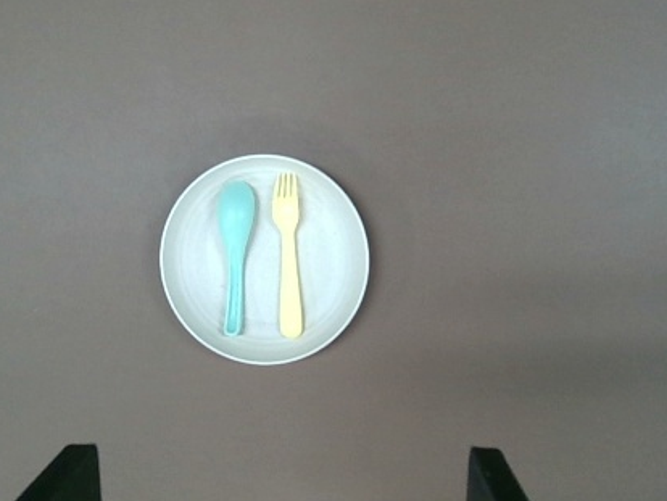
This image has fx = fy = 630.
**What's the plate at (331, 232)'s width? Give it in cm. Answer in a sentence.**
The true width of the plate at (331, 232) is 20.1 centimeters.

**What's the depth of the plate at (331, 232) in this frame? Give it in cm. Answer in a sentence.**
The plate at (331, 232) lies at roughly 60.7 centimeters from the camera.

